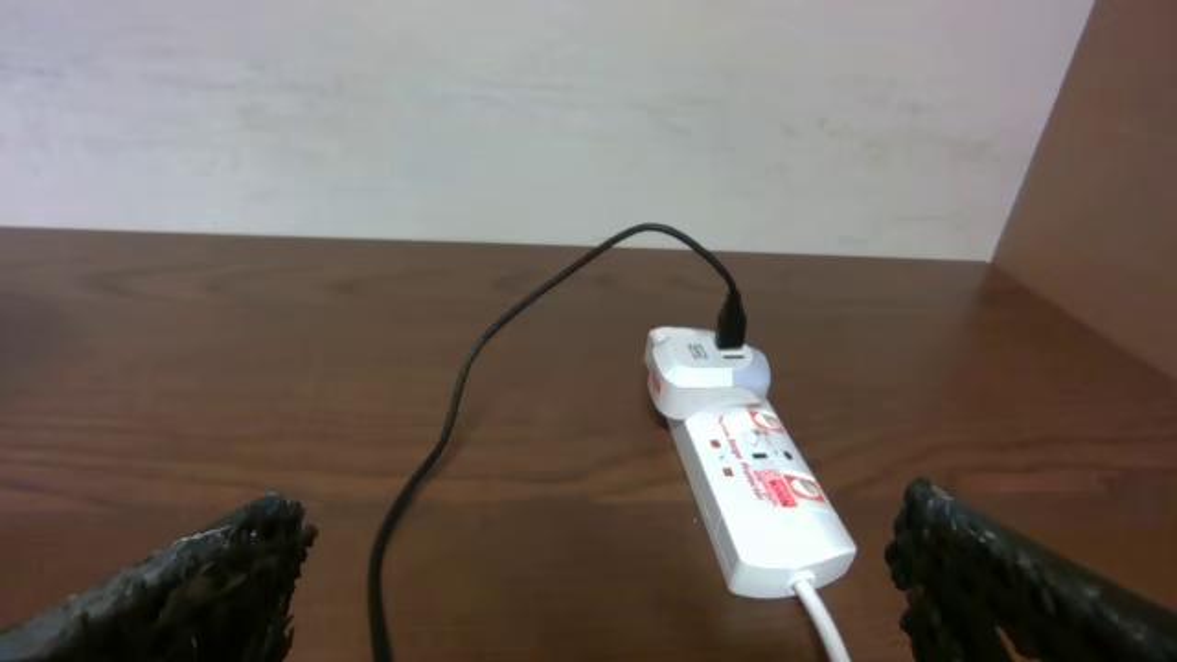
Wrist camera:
The actual length of the white adapter at (x=782, y=543) is close to 6.2 inches.
The true width of the white adapter at (x=782, y=543) is 2.4 inches.
In this image, the depth of the white adapter at (x=782, y=543) is roughly 10.9 inches.
